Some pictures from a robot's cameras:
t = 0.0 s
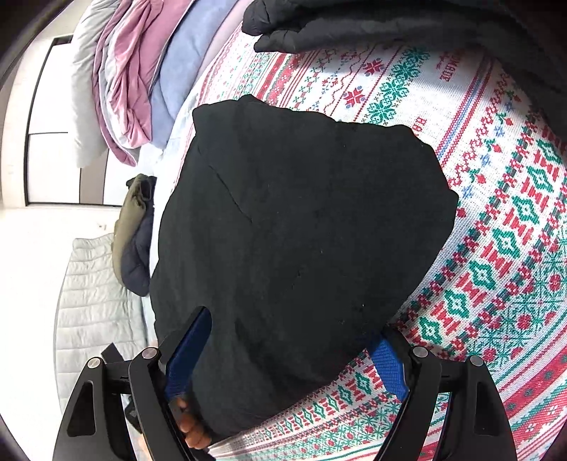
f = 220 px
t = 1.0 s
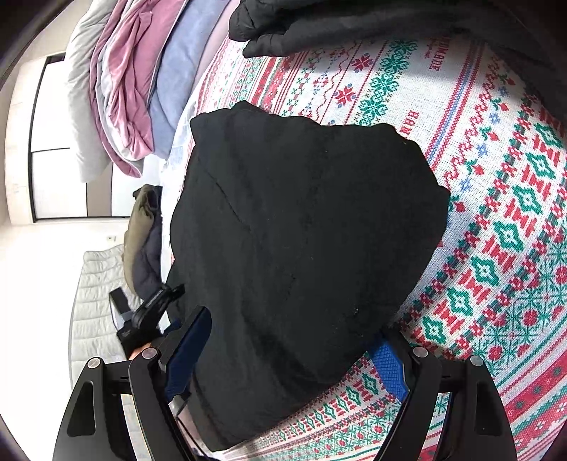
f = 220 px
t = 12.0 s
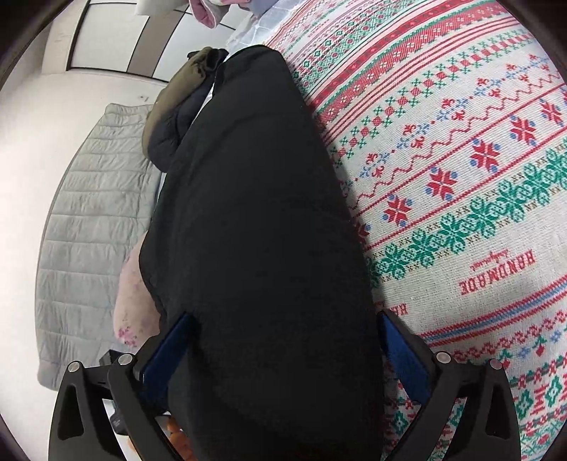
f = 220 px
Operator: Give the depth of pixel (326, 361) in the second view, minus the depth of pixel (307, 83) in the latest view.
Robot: -162 millimeters.
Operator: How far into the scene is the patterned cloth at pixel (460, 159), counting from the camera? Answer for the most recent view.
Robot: Approx. 112 millimeters.
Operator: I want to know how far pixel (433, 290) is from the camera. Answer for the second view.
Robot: Approx. 82 millimeters.
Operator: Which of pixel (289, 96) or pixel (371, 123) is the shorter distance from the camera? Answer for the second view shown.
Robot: Pixel (371, 123).
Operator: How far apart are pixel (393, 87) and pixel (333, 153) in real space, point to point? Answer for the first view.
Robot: Approx. 61 millimeters.
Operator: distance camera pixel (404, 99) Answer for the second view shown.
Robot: Approx. 80 millimeters.
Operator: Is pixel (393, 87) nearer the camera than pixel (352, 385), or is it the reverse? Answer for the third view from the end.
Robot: Pixel (393, 87).
